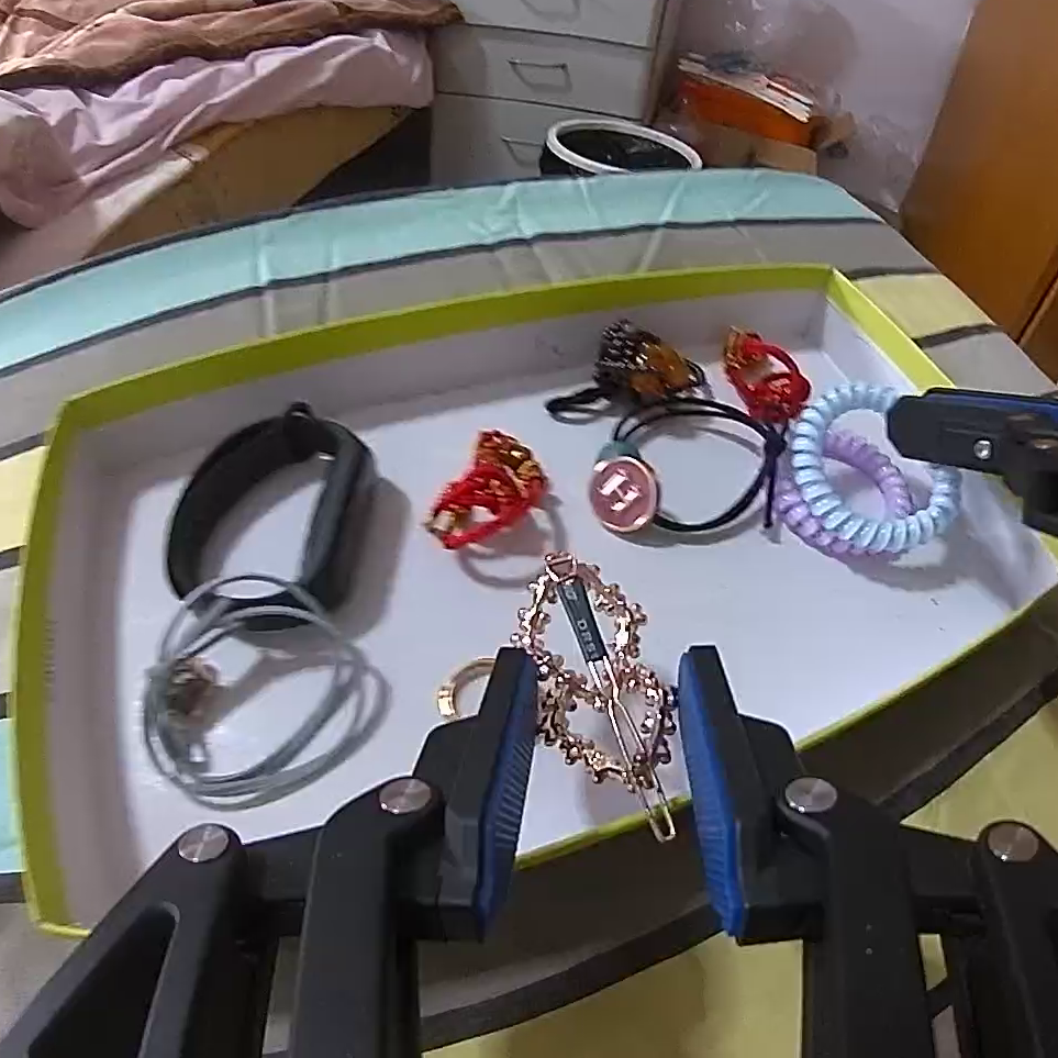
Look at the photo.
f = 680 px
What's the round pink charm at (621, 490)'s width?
0.019 m
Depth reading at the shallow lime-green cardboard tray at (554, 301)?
0.212 m
